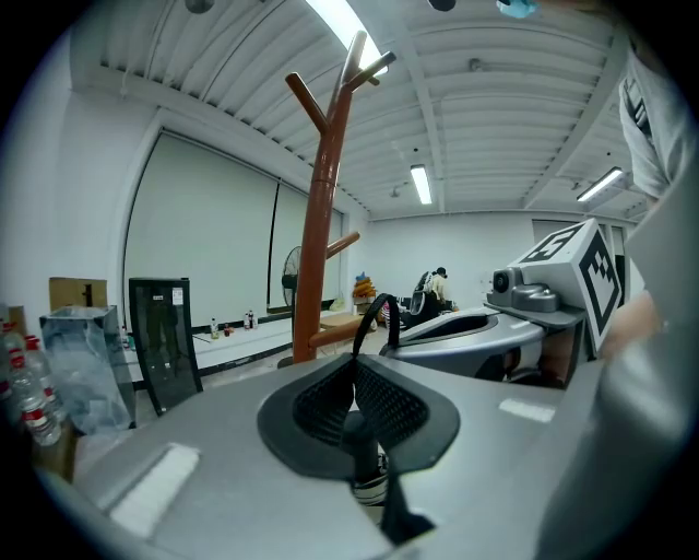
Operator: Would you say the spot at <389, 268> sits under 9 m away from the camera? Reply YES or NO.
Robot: YES
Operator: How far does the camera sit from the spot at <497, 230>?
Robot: 2.74 m
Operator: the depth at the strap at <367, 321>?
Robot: 0.10 m
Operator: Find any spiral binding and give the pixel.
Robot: spiral binding not found
